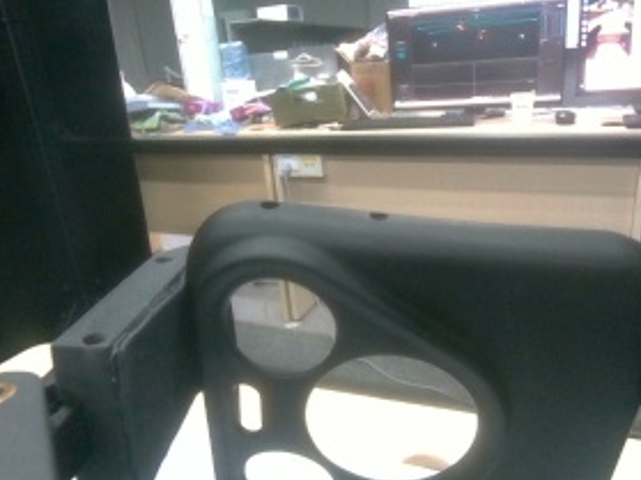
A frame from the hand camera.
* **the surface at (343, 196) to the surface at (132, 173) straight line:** 0.67 meters
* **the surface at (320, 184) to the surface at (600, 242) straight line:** 1.68 meters
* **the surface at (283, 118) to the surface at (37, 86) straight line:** 0.73 meters
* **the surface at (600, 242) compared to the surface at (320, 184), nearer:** the surface at (600, 242)
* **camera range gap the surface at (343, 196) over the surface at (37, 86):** 0.32 meters
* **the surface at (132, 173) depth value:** 1.42 meters
